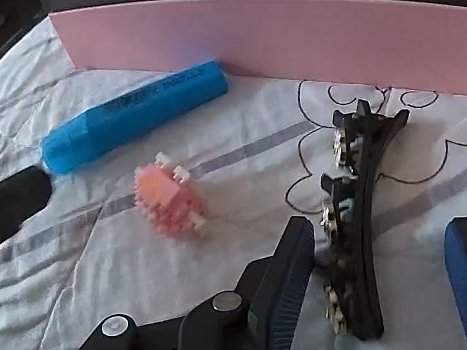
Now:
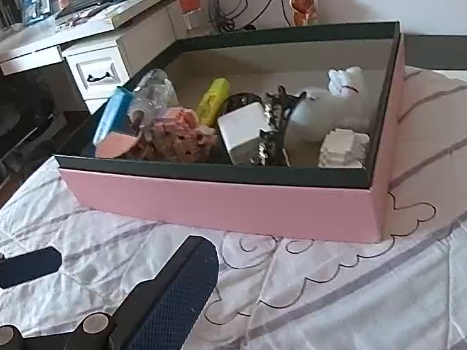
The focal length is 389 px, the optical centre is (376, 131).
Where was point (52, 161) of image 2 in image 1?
[40, 27]
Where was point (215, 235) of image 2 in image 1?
[286, 84]
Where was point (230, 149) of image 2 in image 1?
out of view
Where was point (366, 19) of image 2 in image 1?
out of view
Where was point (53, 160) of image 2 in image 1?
[40, 26]
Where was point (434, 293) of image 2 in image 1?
out of view
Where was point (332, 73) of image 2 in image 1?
out of view
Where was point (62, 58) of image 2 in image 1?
out of view
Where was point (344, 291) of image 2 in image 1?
out of view
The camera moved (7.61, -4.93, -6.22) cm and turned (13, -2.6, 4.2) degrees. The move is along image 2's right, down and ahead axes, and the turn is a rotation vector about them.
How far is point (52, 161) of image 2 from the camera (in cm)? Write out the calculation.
Same point in image 1: (40, 27)
Lens distortion: too large to triangulate
Depth by eye ≈ 33.3 cm
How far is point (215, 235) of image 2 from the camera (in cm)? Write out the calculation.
Same point in image 1: (286, 84)
Lens distortion: too large to triangulate
Depth by eye ≈ 24.4 cm
